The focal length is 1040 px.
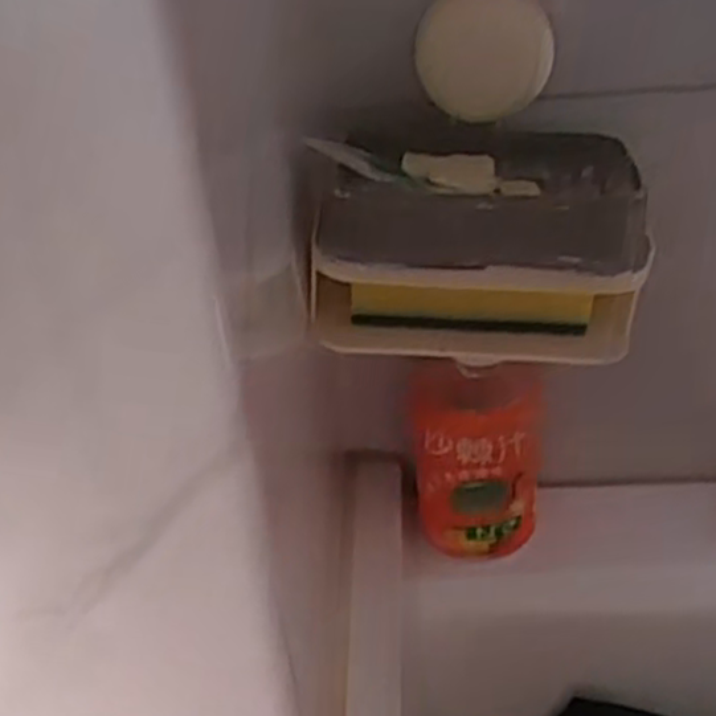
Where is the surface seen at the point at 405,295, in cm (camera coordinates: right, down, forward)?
(1.9, -2.5, 41.5)

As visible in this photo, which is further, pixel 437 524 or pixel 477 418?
pixel 437 524

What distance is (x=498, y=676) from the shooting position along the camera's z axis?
54.1cm

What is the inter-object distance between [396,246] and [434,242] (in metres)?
0.01

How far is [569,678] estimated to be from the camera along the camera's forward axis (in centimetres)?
54.3

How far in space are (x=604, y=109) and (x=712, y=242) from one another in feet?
0.35

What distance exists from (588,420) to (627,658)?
0.410ft

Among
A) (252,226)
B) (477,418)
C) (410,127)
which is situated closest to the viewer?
(252,226)

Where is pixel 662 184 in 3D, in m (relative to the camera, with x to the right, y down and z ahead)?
(0.140, -0.080, 0.485)

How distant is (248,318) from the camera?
0.42 metres

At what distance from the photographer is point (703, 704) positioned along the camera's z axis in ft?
1.79

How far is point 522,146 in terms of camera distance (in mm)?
439

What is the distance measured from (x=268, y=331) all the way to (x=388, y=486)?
184 mm

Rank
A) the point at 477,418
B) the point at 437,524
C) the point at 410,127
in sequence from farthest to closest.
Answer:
1. the point at 437,524
2. the point at 477,418
3. the point at 410,127

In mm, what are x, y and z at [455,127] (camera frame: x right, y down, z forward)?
(41, -96, 437)

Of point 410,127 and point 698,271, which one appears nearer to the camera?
point 410,127

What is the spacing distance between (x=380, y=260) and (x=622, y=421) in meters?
0.23

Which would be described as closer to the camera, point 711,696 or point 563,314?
point 563,314

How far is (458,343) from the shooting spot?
0.42 meters

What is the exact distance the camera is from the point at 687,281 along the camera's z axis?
1.720 ft

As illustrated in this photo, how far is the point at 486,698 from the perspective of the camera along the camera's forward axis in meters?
0.54

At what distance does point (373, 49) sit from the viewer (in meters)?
0.48

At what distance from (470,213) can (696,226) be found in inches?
6.81
